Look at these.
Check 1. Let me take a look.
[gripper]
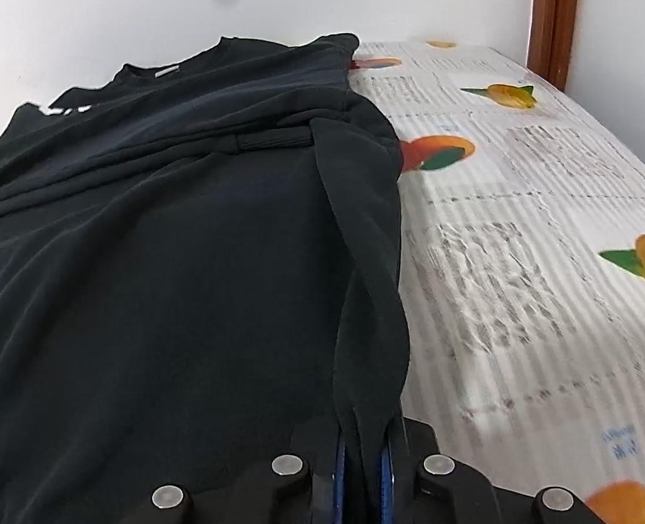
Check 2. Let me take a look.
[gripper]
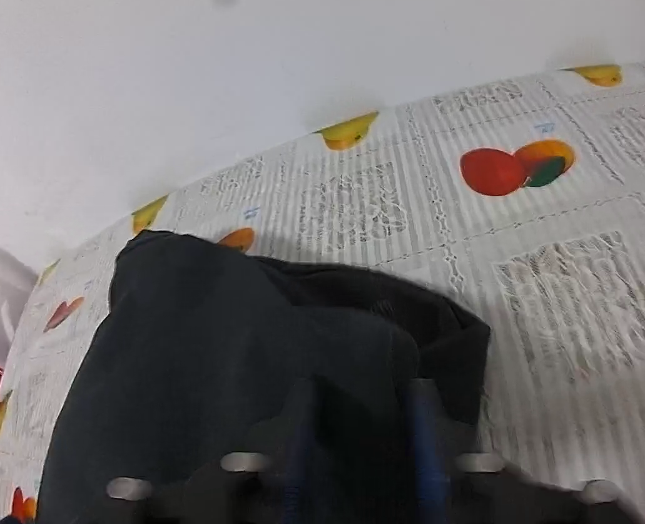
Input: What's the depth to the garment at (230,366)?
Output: about 6.0 in
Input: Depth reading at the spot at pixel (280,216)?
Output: about 12.0 in
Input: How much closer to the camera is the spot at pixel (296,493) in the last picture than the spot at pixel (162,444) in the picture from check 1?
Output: 2.4 in
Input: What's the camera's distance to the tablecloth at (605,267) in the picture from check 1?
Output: about 6.6 in
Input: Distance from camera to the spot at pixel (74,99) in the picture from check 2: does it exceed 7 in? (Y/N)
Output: Y
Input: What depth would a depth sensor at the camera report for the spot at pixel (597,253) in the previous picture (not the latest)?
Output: about 6.9 in
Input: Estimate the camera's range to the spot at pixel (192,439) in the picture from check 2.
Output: about 5.4 in
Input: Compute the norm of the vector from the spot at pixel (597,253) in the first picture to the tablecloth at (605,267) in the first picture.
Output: about 0.4 in
